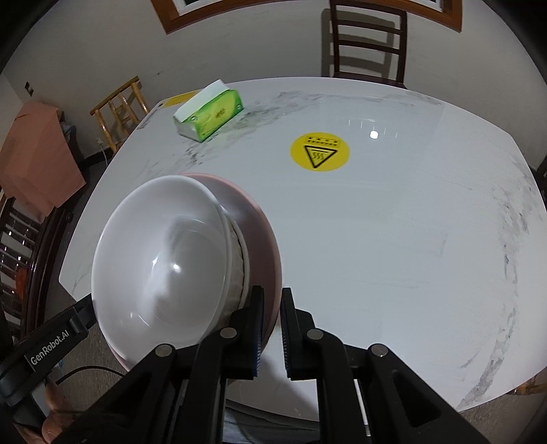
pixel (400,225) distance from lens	24 cm
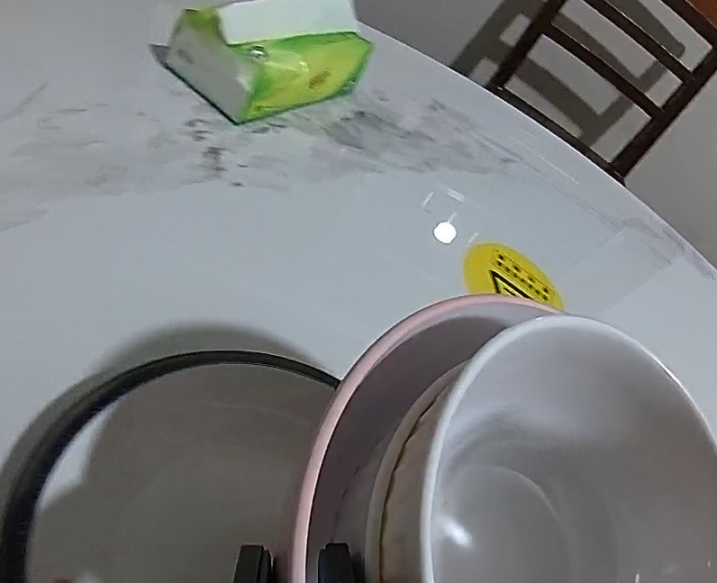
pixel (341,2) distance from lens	41 cm
